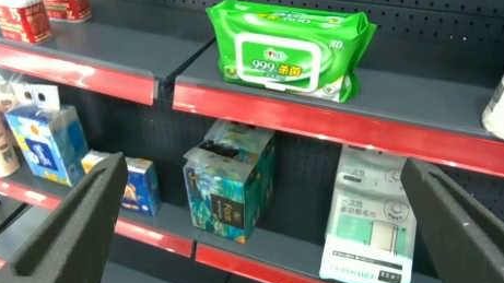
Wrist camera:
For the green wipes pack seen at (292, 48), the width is 107 millimeters.
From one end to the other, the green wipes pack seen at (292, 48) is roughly 187 millimeters.
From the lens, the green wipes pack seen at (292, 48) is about 449 millimeters away.
